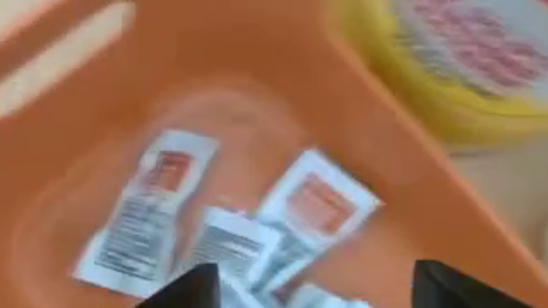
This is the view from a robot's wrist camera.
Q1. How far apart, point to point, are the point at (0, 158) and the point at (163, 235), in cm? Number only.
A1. 5.8

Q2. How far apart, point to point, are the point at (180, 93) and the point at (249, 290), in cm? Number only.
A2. 7.3

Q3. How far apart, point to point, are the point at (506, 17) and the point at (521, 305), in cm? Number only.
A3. 8.1

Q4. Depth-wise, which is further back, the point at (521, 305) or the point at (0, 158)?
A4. point at (0, 158)

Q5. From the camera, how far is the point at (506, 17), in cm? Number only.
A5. 13.8

